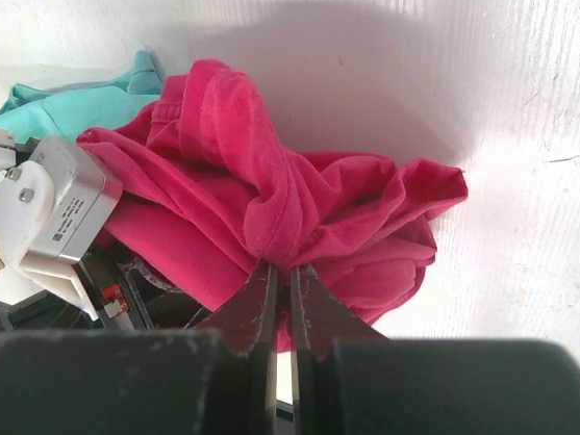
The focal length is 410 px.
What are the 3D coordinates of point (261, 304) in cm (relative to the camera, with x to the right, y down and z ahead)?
(-0.6, 2.0, 9.3)

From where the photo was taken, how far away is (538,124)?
210 mm

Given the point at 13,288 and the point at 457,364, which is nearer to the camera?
the point at 457,364

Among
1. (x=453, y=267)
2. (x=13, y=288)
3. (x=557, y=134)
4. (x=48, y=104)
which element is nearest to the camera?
(x=557, y=134)

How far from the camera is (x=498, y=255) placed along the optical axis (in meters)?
0.263

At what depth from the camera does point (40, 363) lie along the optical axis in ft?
0.103

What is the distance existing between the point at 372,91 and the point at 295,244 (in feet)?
0.447

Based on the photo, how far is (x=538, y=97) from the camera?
0.202 meters

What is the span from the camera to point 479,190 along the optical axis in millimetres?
243

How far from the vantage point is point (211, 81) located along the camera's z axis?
0.172m

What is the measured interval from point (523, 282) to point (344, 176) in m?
0.165

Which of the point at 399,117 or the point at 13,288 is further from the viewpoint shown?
the point at 13,288

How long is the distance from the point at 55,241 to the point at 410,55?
19.7 centimetres

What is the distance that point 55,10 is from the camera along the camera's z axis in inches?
11.40

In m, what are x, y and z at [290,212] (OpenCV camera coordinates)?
(0.000, -0.001, 0.137)

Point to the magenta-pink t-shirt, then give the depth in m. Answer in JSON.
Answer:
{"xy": [298, 195], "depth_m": 0.150}

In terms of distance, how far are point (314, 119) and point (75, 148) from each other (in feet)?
0.468

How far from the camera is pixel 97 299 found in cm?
20.5
